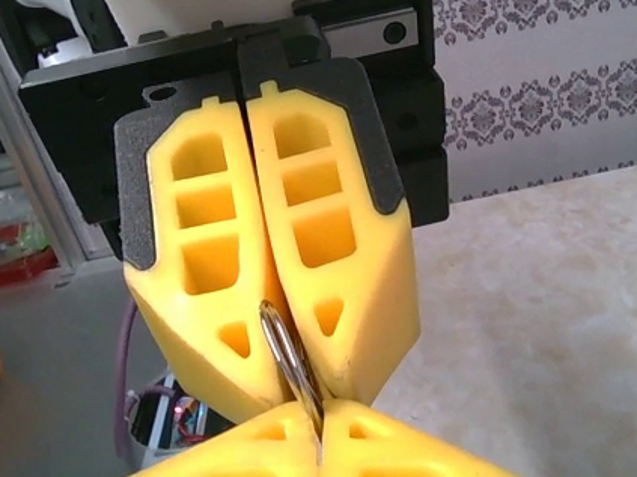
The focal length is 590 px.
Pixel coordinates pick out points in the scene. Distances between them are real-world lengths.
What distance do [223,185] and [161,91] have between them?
0.122 ft

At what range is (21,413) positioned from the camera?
528 mm

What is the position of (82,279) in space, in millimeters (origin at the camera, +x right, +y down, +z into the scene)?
(-286, 49, 718)

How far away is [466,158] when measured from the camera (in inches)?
29.20

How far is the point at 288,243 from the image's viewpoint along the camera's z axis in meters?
0.104

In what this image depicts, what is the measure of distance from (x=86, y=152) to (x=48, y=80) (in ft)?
0.064

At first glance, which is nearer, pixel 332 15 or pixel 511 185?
pixel 332 15

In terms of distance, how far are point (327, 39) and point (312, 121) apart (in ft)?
0.122

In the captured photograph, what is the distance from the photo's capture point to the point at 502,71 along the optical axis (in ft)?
2.268

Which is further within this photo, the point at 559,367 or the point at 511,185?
the point at 511,185

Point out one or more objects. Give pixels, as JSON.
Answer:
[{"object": "keyring", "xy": [285, 361]}]

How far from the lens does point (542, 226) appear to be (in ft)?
2.019

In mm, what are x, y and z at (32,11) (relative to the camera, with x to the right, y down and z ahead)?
(-196, -156, 396)

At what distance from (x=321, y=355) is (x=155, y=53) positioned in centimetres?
8.3

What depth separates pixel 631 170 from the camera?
2.212 feet

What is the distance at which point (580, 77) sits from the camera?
0.700 m

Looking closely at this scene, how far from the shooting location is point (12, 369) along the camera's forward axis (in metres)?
0.588

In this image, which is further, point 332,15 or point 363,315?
point 332,15
